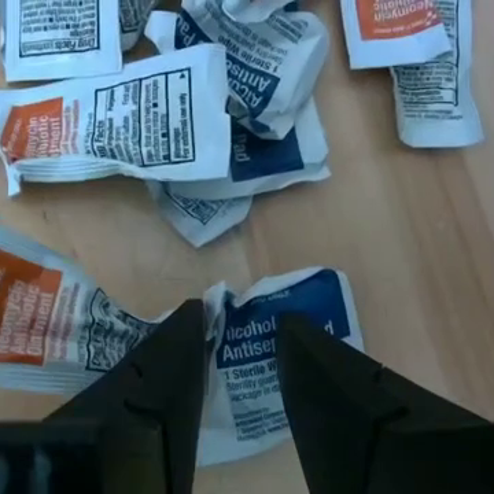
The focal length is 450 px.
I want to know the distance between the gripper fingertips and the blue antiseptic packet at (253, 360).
approx. 0.8cm
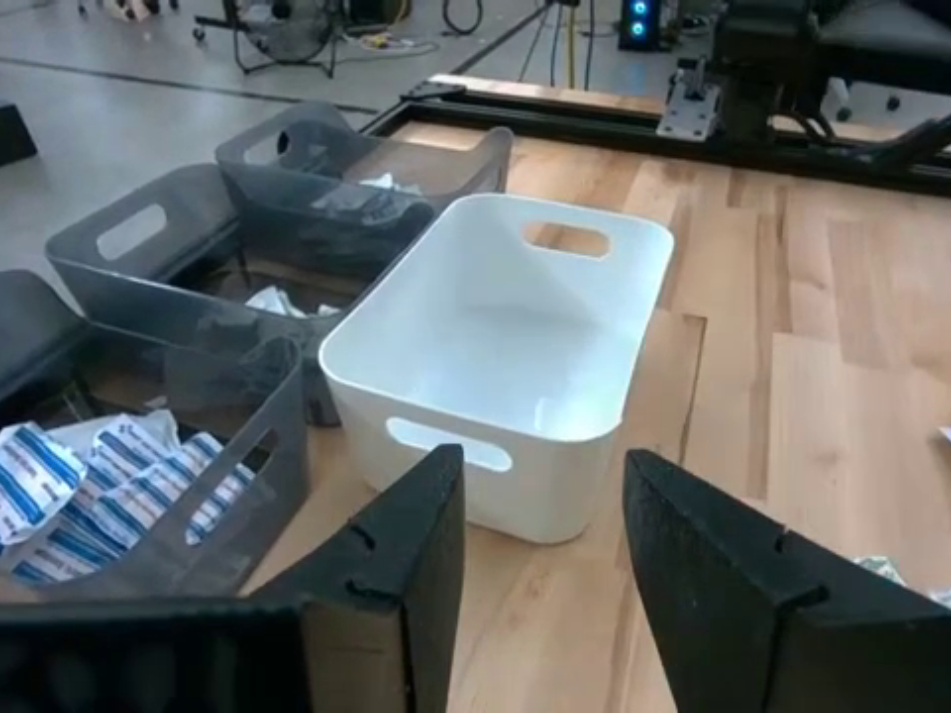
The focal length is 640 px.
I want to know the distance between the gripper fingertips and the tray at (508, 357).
approx. 30.1cm
